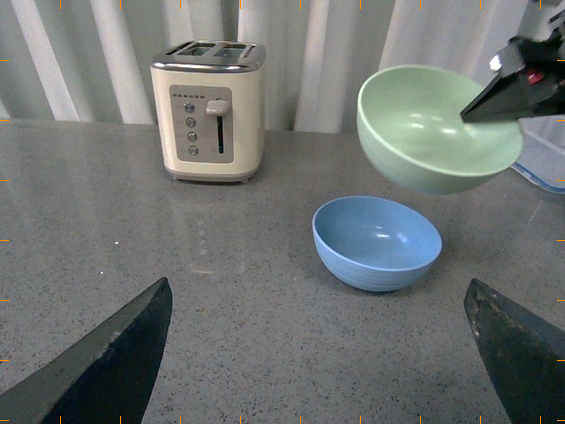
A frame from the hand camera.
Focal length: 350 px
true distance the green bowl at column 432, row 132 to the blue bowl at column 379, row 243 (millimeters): 135
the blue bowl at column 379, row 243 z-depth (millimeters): 415
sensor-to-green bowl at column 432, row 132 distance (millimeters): 375
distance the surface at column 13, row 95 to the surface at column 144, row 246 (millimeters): 629
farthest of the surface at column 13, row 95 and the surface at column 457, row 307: surface at column 13, row 95
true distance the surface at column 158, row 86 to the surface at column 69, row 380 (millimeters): 464
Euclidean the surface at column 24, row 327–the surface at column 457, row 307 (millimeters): 407
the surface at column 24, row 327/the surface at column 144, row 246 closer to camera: surface at column 24, row 327
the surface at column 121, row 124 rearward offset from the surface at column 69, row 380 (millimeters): 736
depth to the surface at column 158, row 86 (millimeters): 461
